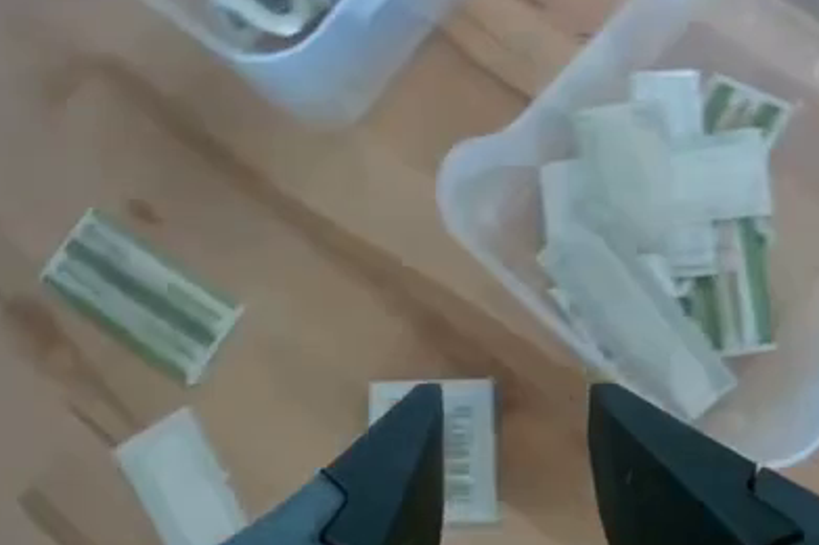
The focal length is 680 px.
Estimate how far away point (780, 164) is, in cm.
28.6
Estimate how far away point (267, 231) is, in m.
0.30
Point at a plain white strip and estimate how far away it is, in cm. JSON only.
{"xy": [181, 478], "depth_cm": 28.2}
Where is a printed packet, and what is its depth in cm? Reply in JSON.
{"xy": [463, 445], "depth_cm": 27.4}
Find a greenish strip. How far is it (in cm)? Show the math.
Pixel: (139, 294)
Endpoints: (116, 332), (164, 261)
Span in pixels = √((164 − 116)² + (332 − 261)²) = 86 px
Actual span ≈ 3.7 cm
Depth = focal length × actual span ÷ span in pixels = 680 × 3.7 ÷ 86 = 29.3 cm
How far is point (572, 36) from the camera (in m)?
0.30
